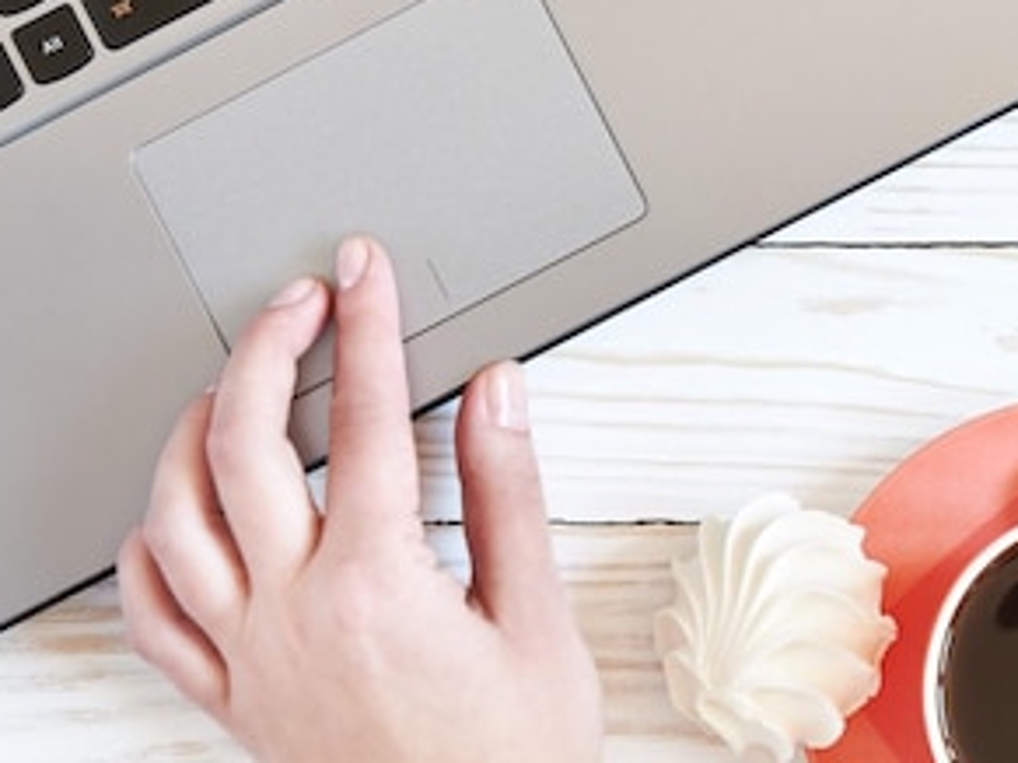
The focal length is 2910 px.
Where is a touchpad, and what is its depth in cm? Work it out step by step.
Position in the image: (400, 162)
Edges: (166, 222), (596, 110)
Span in pixels = √((596 − 166)² + (222 − 110)²) = 444 px
Actual span ≈ 10.5 cm
Distance = focal length × actual span / span in pixels = 2910 × 10.5 / 444 = 68.8 cm
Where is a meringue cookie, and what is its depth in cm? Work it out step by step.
Position in the image: (774, 628)
Edges: (739, 754), (802, 509)
Span in pixels = √((802 − 739)² + (754 − 509)²) = 253 px
Actual span ≈ 6.0 cm
Distance = focal length × actual span / span in pixels = 2910 × 6.0 / 253 = 69.0 cm
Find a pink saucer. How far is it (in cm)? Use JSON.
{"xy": [897, 743], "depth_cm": 70.0}
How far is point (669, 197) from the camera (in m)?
0.689
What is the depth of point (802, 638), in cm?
68.4
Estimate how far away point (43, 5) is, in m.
0.677
